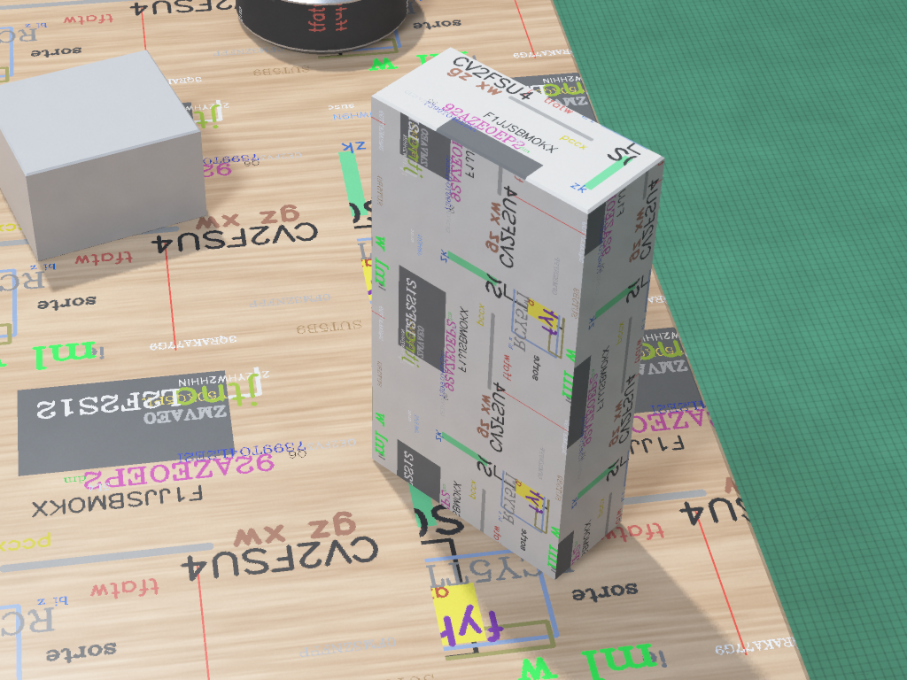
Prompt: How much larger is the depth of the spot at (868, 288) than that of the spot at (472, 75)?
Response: approximately 60.9 inches

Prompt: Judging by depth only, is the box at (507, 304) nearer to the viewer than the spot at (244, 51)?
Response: yes

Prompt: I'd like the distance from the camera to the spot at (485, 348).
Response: approximately 26.3 inches

